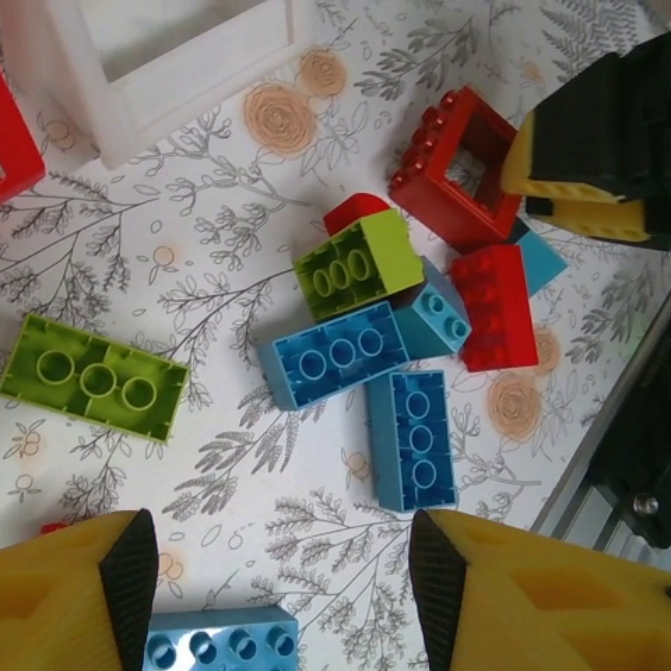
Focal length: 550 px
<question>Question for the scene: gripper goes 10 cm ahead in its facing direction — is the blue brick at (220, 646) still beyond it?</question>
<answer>Nope</answer>
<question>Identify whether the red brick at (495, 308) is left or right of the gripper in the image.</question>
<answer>For the red brick at (495, 308), it's right.</answer>
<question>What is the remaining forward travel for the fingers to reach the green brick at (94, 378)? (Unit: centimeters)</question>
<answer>11.0 cm more.</answer>
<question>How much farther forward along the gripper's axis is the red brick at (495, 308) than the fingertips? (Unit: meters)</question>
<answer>Approx. 0.187 m.</answer>
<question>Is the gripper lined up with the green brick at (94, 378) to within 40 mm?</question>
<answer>Nope</answer>
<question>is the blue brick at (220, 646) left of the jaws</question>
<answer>Yep</answer>
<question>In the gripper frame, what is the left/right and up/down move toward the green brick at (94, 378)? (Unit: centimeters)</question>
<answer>You'd move 7.0 cm to the left and 3.3 cm down.</answer>
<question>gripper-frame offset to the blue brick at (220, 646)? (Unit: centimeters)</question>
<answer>Using the gripper's own axes, the move from the fingertips to the blue brick at (220, 646) is 2.2 cm to the left, 12.5 cm down and 6.5 cm forward.</answer>
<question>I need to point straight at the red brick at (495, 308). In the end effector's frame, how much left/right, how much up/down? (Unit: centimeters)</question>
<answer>The alignment correction needed for the red brick at (495, 308) in the gripper's own frame is 11.1 cm to the right and 3.6 cm down.</answer>
